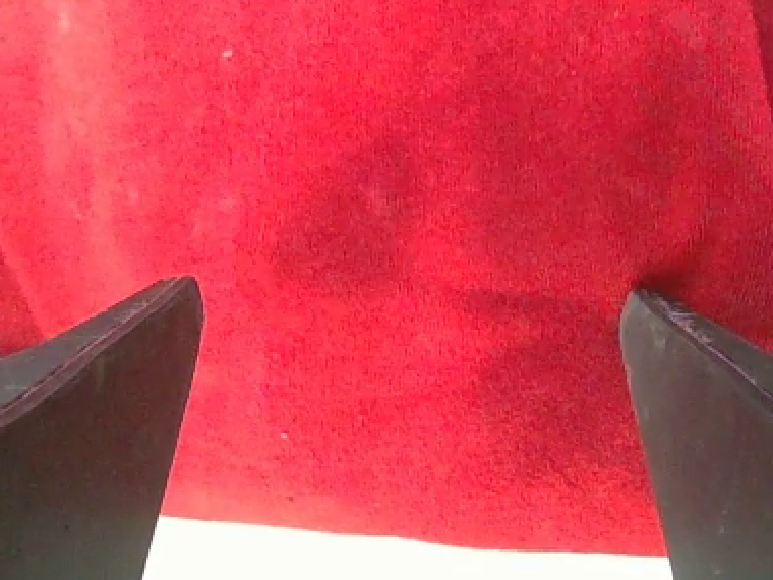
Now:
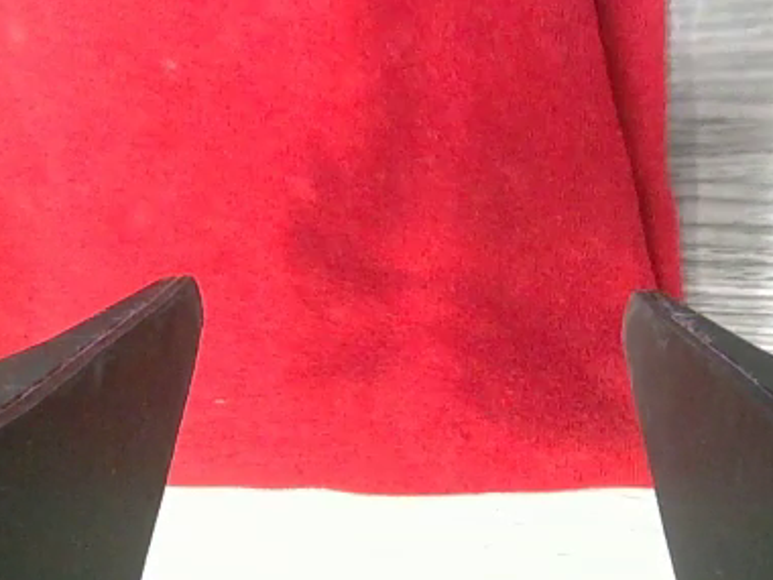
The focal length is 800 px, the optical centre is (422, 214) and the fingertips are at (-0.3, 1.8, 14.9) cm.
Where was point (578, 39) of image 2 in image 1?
[723, 14]
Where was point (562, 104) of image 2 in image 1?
[699, 100]
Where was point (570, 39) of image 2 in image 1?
[712, 15]
